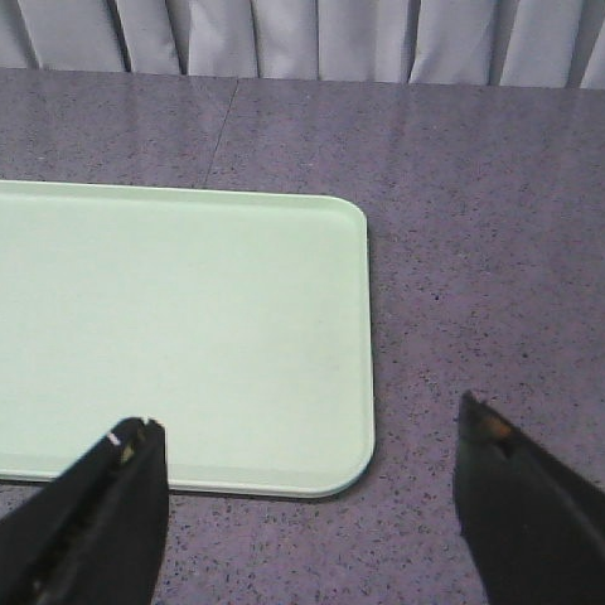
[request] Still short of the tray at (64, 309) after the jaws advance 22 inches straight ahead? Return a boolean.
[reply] false
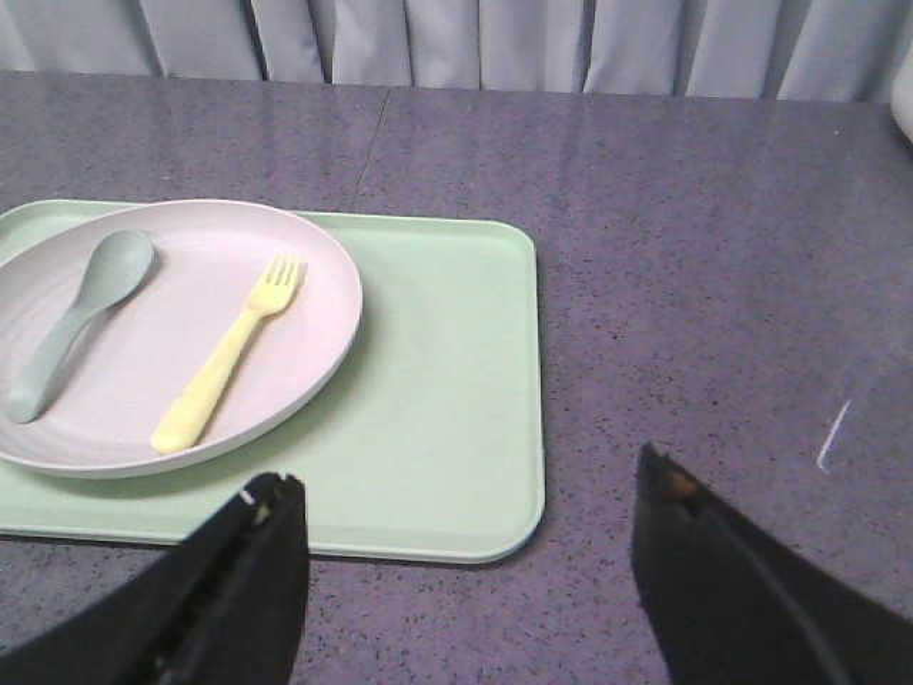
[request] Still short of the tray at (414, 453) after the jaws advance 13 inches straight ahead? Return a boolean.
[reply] false
